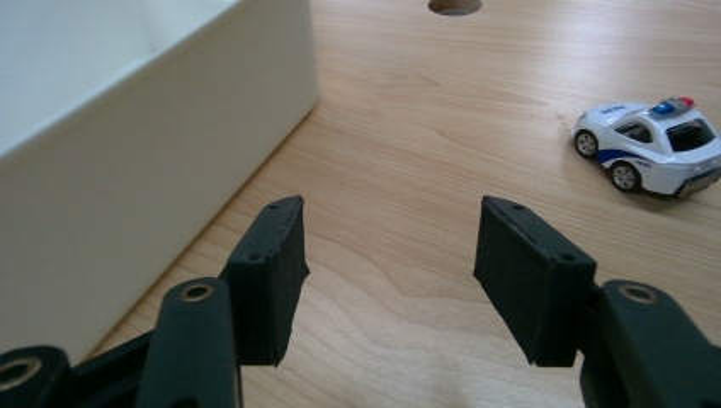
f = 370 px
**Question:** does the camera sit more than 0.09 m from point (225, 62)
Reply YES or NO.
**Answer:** YES.

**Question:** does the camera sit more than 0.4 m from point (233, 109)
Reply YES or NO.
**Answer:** NO.

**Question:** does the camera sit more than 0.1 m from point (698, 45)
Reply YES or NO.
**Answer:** YES.

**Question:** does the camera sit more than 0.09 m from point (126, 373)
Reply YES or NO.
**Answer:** NO.

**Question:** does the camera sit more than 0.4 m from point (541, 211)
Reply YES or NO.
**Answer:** NO.

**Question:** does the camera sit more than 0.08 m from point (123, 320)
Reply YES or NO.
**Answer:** YES.

